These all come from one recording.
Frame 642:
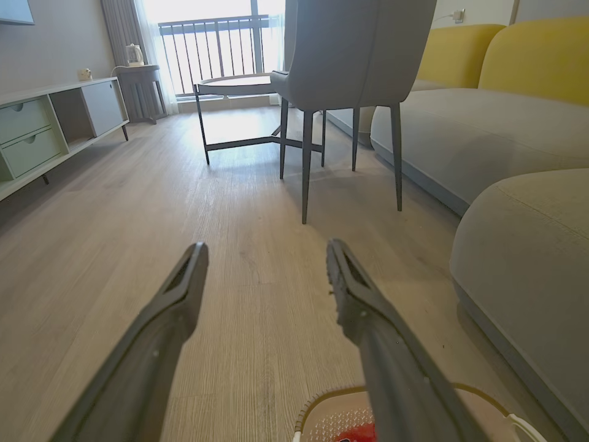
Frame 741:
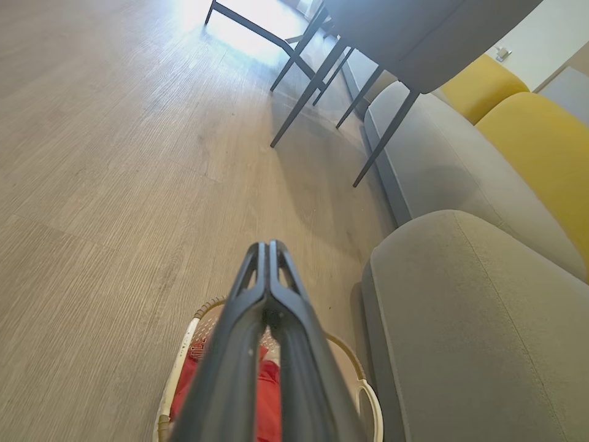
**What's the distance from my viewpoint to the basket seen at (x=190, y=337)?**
Roughly 0.36m.

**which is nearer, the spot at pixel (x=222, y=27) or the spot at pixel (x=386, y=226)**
The spot at pixel (x=386, y=226).

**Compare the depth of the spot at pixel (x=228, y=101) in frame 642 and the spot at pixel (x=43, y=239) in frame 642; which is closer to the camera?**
The spot at pixel (x=43, y=239) in frame 642.

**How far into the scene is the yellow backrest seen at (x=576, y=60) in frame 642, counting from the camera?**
Roughly 1.24m.

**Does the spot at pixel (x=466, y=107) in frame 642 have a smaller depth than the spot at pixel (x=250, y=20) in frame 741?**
Yes.

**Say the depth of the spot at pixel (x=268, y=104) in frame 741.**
Roughly 1.32m.

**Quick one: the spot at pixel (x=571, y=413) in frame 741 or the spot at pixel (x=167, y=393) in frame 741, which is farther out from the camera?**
The spot at pixel (x=571, y=413) in frame 741.

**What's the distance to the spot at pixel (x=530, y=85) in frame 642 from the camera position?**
Roughly 1.46m.

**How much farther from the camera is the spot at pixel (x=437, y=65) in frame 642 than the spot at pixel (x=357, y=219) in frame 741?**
0.93m.

